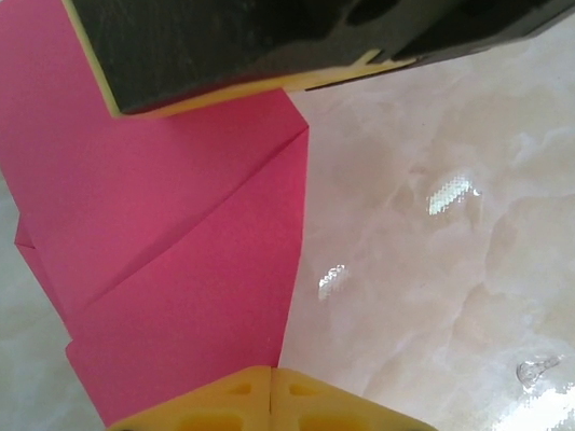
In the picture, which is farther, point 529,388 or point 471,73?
point 471,73

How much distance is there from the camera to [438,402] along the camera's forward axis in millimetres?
133

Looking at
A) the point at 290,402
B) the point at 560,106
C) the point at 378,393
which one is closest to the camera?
the point at 290,402

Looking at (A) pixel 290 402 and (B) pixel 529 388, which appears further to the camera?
(B) pixel 529 388

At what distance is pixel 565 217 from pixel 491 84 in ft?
0.17

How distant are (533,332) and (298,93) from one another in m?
0.11

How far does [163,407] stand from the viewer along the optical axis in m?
0.07

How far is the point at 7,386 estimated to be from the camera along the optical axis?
0.426 feet

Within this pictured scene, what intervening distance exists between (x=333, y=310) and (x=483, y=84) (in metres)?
0.10

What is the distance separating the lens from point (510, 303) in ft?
0.46

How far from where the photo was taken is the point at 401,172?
148 millimetres

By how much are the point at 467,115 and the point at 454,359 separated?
8.3cm

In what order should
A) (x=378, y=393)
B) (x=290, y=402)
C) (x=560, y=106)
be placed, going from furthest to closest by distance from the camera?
(x=560, y=106)
(x=378, y=393)
(x=290, y=402)

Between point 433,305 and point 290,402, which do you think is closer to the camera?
point 290,402

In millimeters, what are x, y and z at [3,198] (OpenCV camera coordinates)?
(-98, -6, 142)

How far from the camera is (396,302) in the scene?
0.14 metres

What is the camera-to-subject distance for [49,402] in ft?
0.42

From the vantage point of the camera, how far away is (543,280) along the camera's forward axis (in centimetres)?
14.2

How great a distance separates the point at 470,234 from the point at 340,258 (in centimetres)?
4.5

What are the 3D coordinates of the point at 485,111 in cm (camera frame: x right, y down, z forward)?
(7.0, -3.7, 15.4)

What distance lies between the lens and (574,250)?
0.14 m

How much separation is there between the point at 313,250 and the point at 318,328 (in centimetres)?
2.5

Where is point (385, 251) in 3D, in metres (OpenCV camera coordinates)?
(0.032, 0.012, 0.142)
